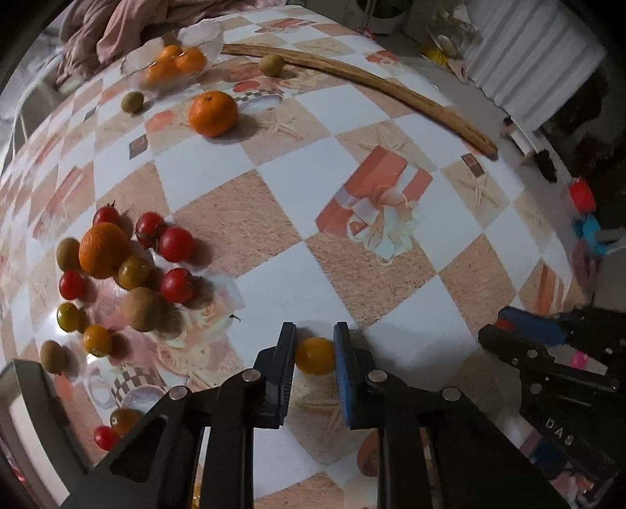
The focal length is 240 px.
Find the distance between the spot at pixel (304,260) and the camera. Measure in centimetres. 13.9
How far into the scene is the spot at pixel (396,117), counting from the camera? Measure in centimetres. 18.3
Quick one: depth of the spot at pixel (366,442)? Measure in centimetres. 11.4
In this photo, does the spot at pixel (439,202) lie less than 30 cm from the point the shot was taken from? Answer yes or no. yes
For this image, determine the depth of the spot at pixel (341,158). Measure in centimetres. 16.2
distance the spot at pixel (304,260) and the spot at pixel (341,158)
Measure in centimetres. 8.2
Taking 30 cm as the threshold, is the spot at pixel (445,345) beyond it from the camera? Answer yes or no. no
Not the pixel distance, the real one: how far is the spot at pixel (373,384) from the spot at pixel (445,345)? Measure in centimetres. 8.9
